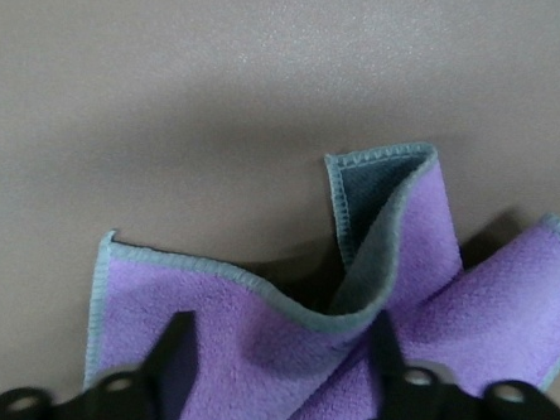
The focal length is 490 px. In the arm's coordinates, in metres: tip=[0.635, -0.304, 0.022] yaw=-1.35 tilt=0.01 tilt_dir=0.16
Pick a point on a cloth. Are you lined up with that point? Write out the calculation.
Cloth: pixel (281, 385)
Where the gripper would land: (284, 317)
Error right in the picture ≈ -0.001 m
Error up in the picture ≈ -0.024 m
Picture right, in the arm's axes = (cos(yaw), sin(yaw)) = (cos(-1.35), sin(-1.35)) = (0.219, -0.976)
Picture up, in the arm's axes = (-sin(yaw), cos(yaw)) = (0.976, 0.219)
Move = error right * picture right + error up * picture up = -0.001 * (0.219, -0.976) + (-0.024) * (0.976, 0.219) = (-0.024, -0.004) m
Goal = tip + move = (0.635, -0.304) + (-0.024, -0.004) = (0.611, -0.308) m
Length of the move = sqrt((-0.024)^2 + (-0.004)^2) = 0.024 m
Lined up (within 0.02 m)? 0.024 >= 0.02, so no
